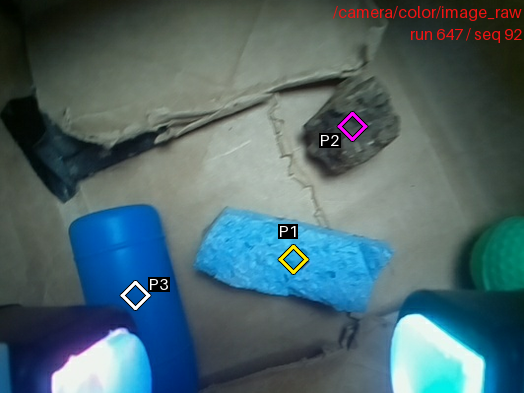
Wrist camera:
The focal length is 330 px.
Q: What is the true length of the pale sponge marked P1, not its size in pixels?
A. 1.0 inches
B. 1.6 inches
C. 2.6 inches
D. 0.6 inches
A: C.
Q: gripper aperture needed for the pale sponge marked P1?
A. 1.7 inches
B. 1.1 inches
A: B.
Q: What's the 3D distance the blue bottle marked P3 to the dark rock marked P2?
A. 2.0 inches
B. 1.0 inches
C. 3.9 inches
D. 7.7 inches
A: C.
